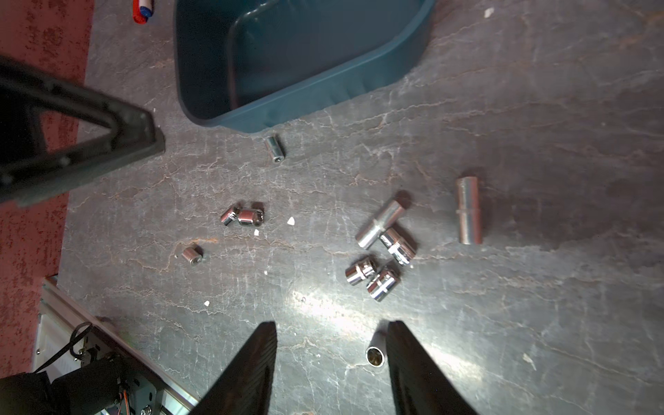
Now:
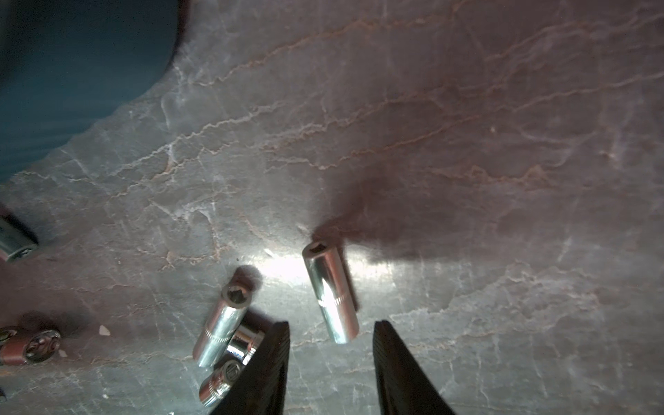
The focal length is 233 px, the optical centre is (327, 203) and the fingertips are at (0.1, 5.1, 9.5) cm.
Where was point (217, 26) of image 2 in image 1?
[434, 60]
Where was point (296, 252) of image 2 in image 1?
[444, 186]
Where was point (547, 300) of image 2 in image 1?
[654, 259]
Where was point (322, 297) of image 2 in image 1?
[461, 207]
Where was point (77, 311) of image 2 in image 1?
[282, 204]
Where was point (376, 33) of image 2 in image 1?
[527, 68]
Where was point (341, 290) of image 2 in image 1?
[476, 206]
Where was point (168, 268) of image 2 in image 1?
[353, 184]
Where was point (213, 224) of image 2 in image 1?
[394, 160]
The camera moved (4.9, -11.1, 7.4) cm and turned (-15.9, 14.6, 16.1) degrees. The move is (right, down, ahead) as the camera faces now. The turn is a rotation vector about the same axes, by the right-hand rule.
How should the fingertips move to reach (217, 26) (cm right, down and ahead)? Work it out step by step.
Same point in image 1: (434, 60)
Lens distortion: small
Without the rotation = (434, 60) rotated by (15.9, -14.6, -16.1) degrees = (326, -58)
Shift in x = 326 - 217 = 109 px
Pixels from centre = 326 - 327 = -1 px
Depth = (focal length × move right - pixels from centre × move ahead) / shift = (233 × 4.9 - (-1) × 7.4) / 109 = (1141.7 - (-7.4)) / 109 = 1149.1 / 109 = 10.5 cm
Right of the camera ≈ -5.0 cm
Down from the camera ≈ -7.4 cm
From the fingertips = (right, down, depth) - fingertips = (-5.0, -7.4, 10.5) - (0.1, 5.1, 9.5) = (-5.1, -12.5, 1.0) cm
Between the fingers? no
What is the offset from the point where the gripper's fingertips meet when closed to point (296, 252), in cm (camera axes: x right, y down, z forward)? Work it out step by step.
Same point in image 1: (444, 186)
Lens distortion: small
Without the rotation = (444, 186) rotated by (15.9, -14.6, -16.1) degrees = (365, 99)
Shift in y = 99 - 252 = -153 px
Pixels from centre = 99 - 203 = -104 px
Depth = (focal length × move down - pixels from centre × move ahead) / shift = (233 × (-11.1) - (-104) × 7.4) / (-153) = (-2586.3 - (-769.6)) / (-153) = -1816.7 / (-153) = 11.9 cm
Right of the camera = (x - centre x) × depth / focal length = (296 - 327) × 11.9 / 233 = -1.6 cm
Down from the camera = (y - centre y) × depth / focal length = (252 - 203) × 11.9 / 233 = 2.5 cm
From the fingertips = (right, down, depth) - fingertips = (-1.6, 2.5, 11.9) - (0.1, 5.1, 9.5) = (-1.7, -2.6, 2.4) cm
Between the fingers? no
